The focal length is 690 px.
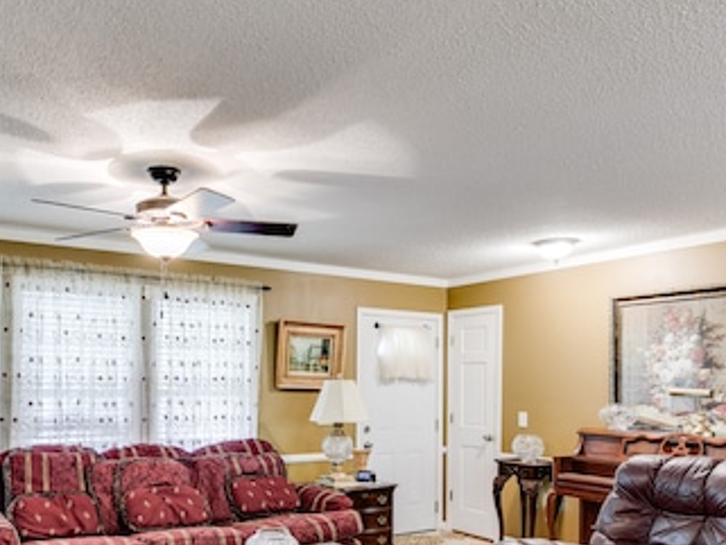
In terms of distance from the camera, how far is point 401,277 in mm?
6424

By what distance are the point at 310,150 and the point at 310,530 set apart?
7.80ft

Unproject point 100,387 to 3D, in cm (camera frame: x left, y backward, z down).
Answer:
(179, -445, 78)

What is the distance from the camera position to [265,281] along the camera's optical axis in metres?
5.53

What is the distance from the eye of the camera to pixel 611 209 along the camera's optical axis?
4235mm

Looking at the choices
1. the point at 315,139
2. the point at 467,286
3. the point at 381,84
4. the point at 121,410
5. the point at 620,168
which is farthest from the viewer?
the point at 467,286

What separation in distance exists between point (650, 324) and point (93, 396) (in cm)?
387

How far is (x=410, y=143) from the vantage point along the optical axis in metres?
3.00

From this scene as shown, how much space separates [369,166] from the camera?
3.28 m

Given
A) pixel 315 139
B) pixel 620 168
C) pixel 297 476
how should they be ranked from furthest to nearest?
1. pixel 297 476
2. pixel 620 168
3. pixel 315 139

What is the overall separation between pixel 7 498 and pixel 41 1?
2.99 m

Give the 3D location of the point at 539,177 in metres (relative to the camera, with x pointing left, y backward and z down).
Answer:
(-0.81, -3.56, -0.44)

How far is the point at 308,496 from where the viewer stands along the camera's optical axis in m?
4.70

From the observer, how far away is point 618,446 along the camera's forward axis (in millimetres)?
4842

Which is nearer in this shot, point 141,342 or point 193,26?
point 193,26

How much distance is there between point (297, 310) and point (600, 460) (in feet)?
8.11

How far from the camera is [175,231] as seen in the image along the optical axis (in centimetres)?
299

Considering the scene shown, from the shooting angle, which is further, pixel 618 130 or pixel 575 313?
pixel 575 313

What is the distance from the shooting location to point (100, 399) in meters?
4.44

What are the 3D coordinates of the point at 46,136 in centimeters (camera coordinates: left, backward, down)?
(129, -272, -55)

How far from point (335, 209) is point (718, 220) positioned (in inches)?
91.6

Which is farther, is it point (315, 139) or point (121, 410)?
point (121, 410)

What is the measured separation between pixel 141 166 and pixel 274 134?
699 mm
